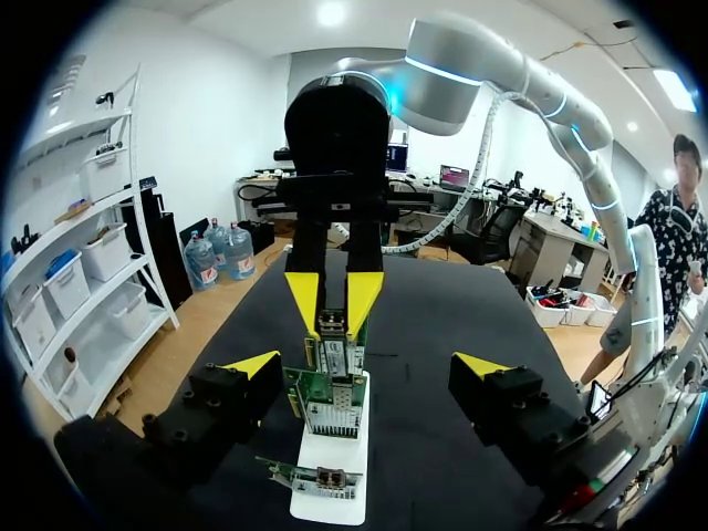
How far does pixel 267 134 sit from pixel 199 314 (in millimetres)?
2559

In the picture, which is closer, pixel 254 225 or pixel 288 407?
pixel 288 407

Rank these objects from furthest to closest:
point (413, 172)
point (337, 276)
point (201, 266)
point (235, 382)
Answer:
point (413, 172) > point (201, 266) > point (337, 276) > point (235, 382)

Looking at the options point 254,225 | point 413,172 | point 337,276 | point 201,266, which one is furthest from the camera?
point 413,172

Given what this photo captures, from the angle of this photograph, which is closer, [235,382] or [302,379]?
[235,382]

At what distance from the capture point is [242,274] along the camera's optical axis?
1855 millimetres

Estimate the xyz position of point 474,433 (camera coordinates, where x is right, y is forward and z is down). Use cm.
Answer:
(14.8, 23.4, 22.1)

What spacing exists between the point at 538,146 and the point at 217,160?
3960 mm

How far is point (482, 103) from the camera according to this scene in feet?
7.007

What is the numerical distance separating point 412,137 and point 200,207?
262.2cm

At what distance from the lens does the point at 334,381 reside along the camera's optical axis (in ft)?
0.500

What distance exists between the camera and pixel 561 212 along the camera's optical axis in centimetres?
206.5

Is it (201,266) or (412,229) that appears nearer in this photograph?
(201,266)

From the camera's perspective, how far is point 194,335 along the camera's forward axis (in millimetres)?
1215

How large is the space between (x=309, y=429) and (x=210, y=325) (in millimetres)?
1521

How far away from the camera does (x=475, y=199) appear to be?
2.478 meters

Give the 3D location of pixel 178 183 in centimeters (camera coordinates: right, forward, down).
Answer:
(-171.9, 152.2, -80.7)

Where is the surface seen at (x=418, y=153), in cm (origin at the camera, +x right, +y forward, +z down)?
(68.9, 267.1, -150.8)

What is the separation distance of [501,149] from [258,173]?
3190 millimetres

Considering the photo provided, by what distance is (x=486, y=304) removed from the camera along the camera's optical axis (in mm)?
497

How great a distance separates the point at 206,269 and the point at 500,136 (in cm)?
359.1

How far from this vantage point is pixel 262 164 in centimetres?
278.4

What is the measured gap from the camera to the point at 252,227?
2.430 m
